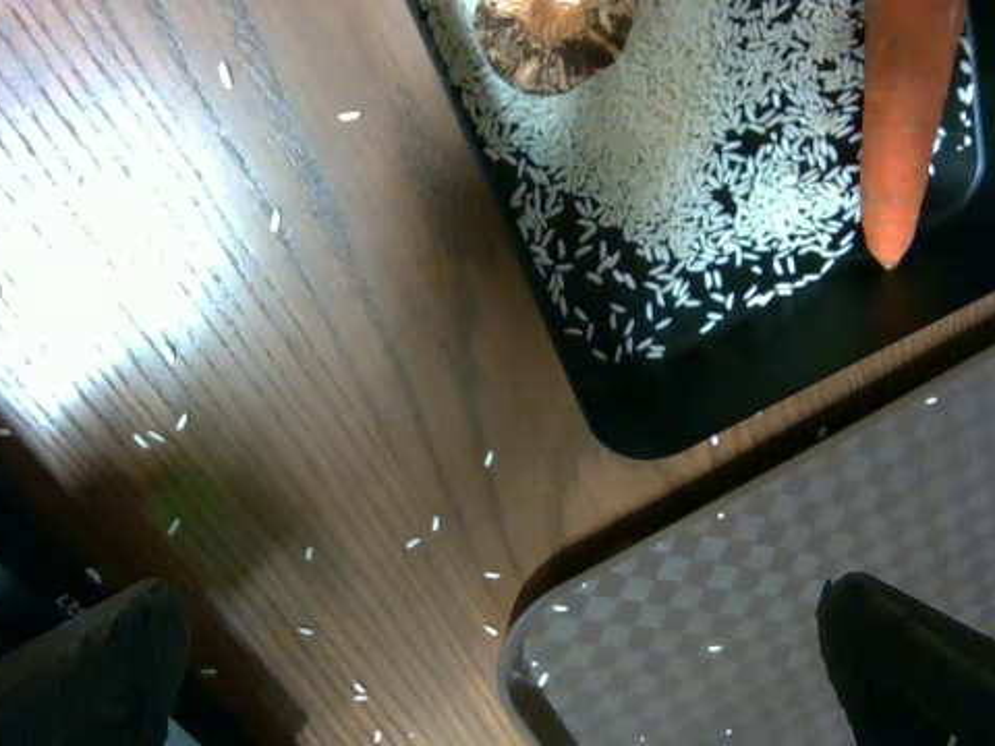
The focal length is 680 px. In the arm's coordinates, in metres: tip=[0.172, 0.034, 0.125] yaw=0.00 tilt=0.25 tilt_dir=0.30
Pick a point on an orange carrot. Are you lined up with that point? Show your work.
Orange carrot: at (913, 125)
Where the gripper would land: (403, 325)
Offset right in the image: about 0.157 m
Offset up in the image: about 0.062 m
Image right, in the arm's axes = (cos(yaw), sin(yaw)) = (cos(0.00), sin(0.00)) = (1.000, 0.000)
Image up, in the arm's axes = (-sin(yaw), cos(yaw)) = (0.000, 1.000)
Move = offset right * image right + offset up * image up = 0.157 * (1.000, 0.000) + 0.062 * (0.000, 1.000) = (0.157, 0.062) m
New position = tip + move = (0.172, 0.034) + (0.157, 0.062) = (0.329, 0.096) m
Length of the move = sqrt(0.157^2 + 0.062^2) = 0.169 m
Lined up (within 0.02 m)? 0.169 >= 0.02, so no
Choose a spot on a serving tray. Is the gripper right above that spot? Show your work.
Serving tray: at (873, 521)
Where the gripper would land: (403, 325)
Offset right in the image: about 0.199 m
Offset up in the image: about -0.101 m
Image right, in the arm's axes = (cos(yaw), sin(yaw)) = (cos(0.00), sin(0.00)) = (1.000, 0.000)
Image up, in the arm's axes = (-sin(yaw), cos(yaw)) = (0.000, 1.000)
Move = offset right * image right + offset up * image up = 0.199 * (1.000, 0.000) + (-0.101) * (0.000, 1.000) = (0.199, -0.101) m
New position = tip + move = (0.172, 0.034) + (0.199, -0.101) = (0.371, -0.067) m
Length of the move = sqrt(0.199^2 + (-0.101)^2) = 0.223 m
Lined up (within 0.02 m)? 0.223 >= 0.02, so no
